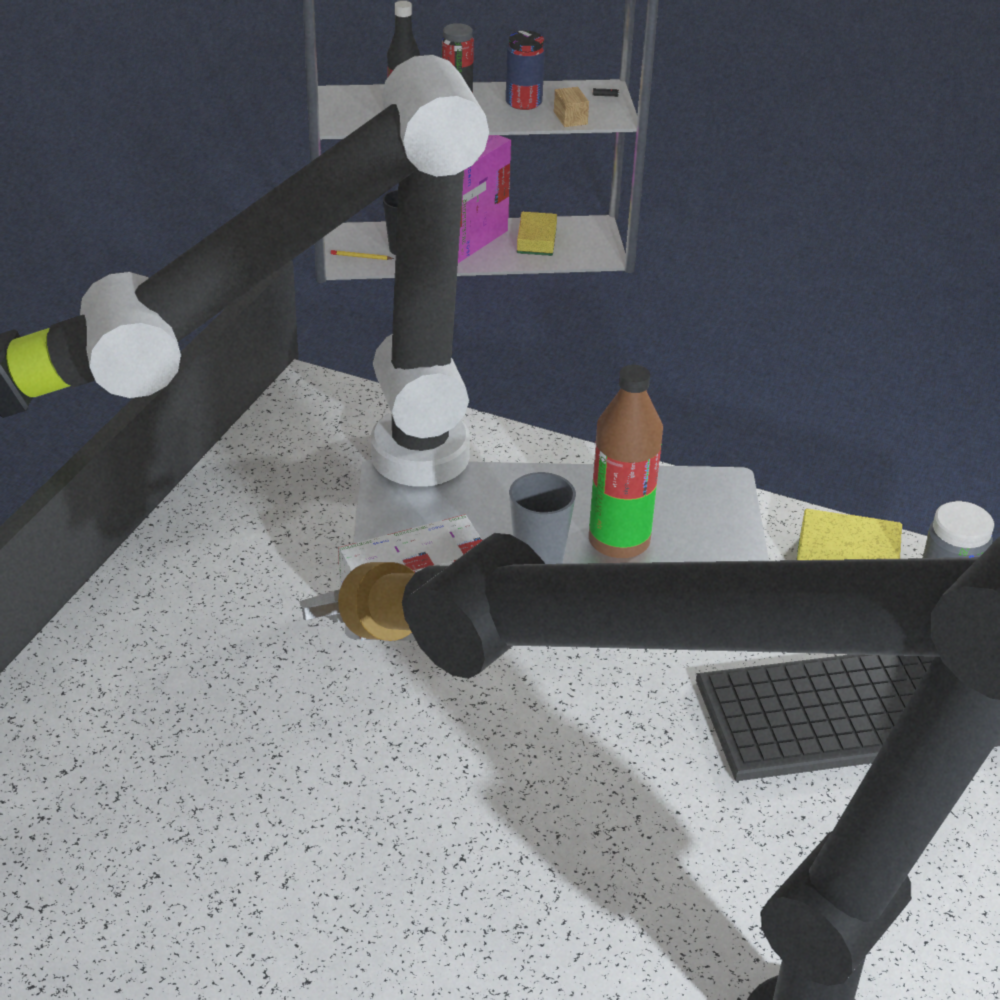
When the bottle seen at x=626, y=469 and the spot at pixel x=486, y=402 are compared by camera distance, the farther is the spot at pixel x=486, y=402.
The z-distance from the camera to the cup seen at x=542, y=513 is 1.68 m.
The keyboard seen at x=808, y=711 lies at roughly 1.61 m from the camera.
